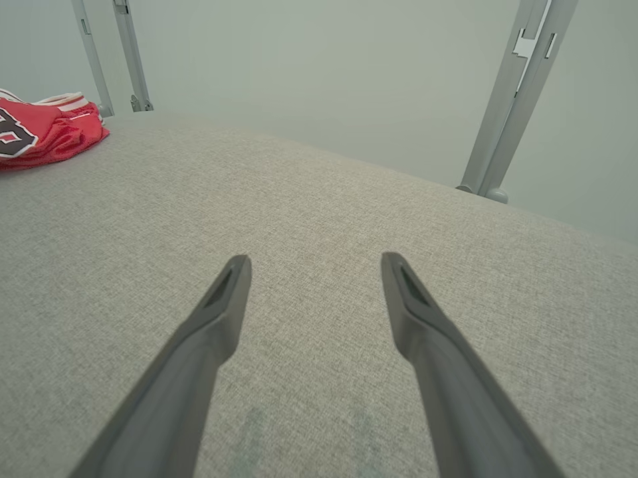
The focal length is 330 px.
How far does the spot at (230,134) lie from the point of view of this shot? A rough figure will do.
The camera is 18 in from the spot at (230,134).
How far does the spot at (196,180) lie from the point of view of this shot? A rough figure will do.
The camera is 13 in from the spot at (196,180).
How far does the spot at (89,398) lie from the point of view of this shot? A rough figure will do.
The camera is 6 in from the spot at (89,398).
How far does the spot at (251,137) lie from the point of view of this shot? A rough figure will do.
The camera is 18 in from the spot at (251,137).
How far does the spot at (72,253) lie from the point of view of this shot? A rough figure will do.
The camera is 9 in from the spot at (72,253).
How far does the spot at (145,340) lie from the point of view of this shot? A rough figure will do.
The camera is 7 in from the spot at (145,340).
